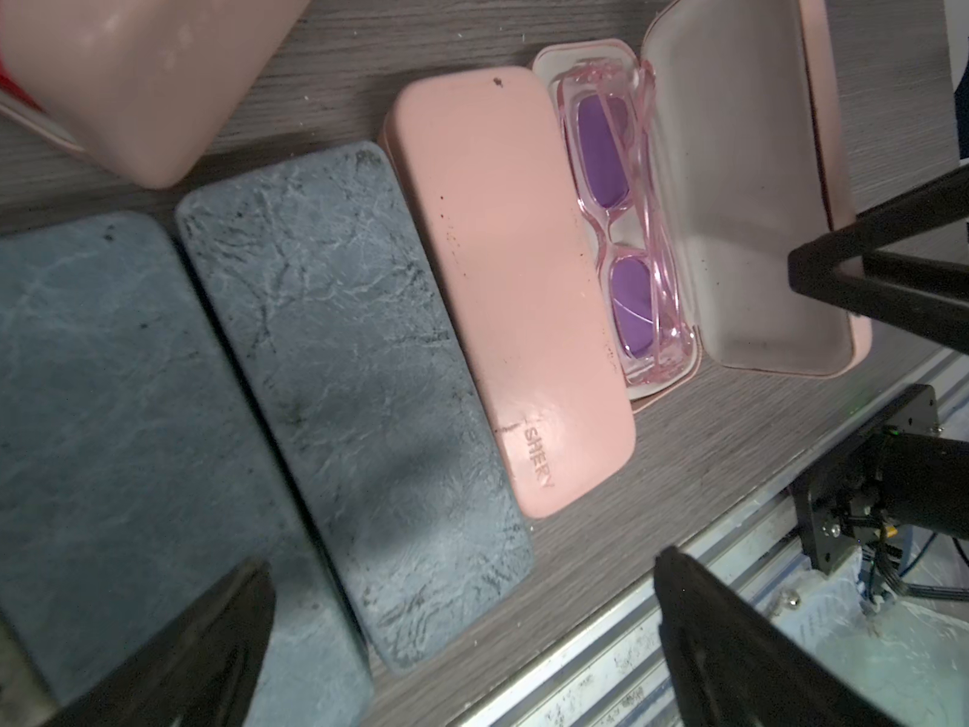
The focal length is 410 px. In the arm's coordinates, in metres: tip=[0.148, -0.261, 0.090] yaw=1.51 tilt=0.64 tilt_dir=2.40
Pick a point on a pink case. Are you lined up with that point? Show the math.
Pink case: pixel (470, 140)
Spot straight below the gripper: (404, 520)
Error right in the picture ≈ 0.025 m
Error up in the picture ≈ 0.122 m
Picture right, in the arm's axes = (cos(yaw), sin(yaw)) = (cos(1.51), sin(1.51)) = (0.061, 0.998)
Picture up, in the arm's axes = (-sin(yaw), cos(yaw)) = (-0.998, 0.061)
Move = error right × picture right + error up × picture up = 0.025 × (0.061, 0.998) + 0.122 × (-0.998, 0.061) = (-0.120, 0.032) m
Target = tip + move = (0.148, -0.261) + (-0.120, 0.032) = (0.028, -0.229) m
Distance to move = √((-0.120)² + 0.032²) = 0.124 m
Lined up (within 0.02 m)? 0.124 ≥ 0.02, so no
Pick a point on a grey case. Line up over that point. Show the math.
Grey case: pixel (300, 240)
Spot straight below the gripper: (404, 520)
Error right in the picture ≈ -0.031 m
Error up in the picture ≈ 0.082 m
Picture right, in the arm's axes = (cos(yaw), sin(yaw)) = (cos(1.51), sin(1.51)) = (0.061, 0.998)
Picture up, in the arm's axes = (-sin(yaw), cos(yaw)) = (-0.998, 0.061)
Move = error right × picture right + error up × picture up = -0.031 × (0.061, 0.998) + 0.082 × (-0.998, 0.061) = (-0.084, -0.026) m
Target = tip + move = (0.148, -0.261) + (-0.084, -0.026) = (0.064, -0.287) m
Distance to move = √((-0.084)² + (-0.026)²) = 0.088 m
Lined up already (within 0.02 m)? 0.088 ≥ 0.02, so no
